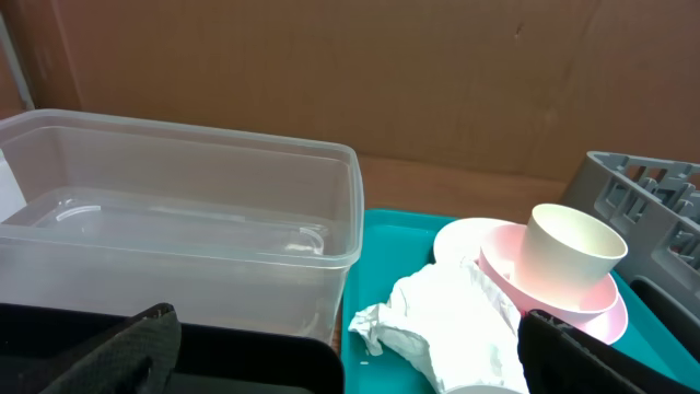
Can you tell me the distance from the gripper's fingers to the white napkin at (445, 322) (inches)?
7.6 in.
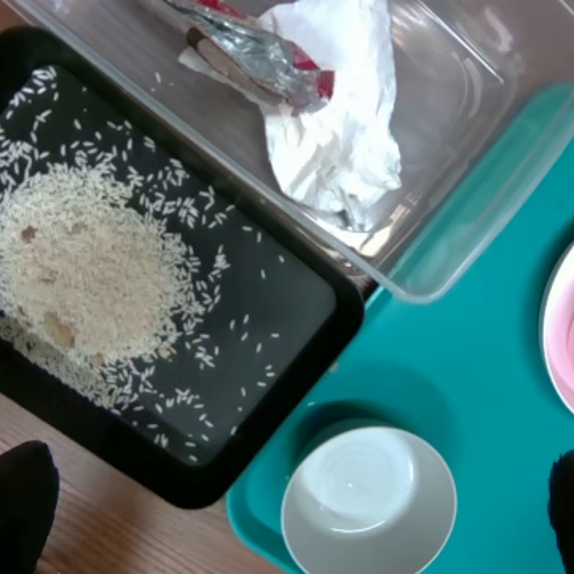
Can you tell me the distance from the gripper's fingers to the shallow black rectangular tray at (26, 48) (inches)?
13.1 in.
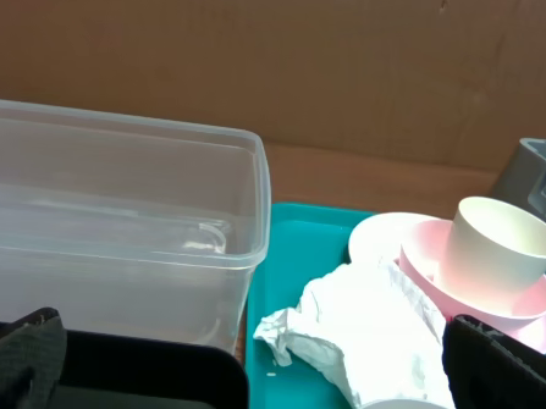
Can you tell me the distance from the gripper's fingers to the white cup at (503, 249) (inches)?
10.2 in.
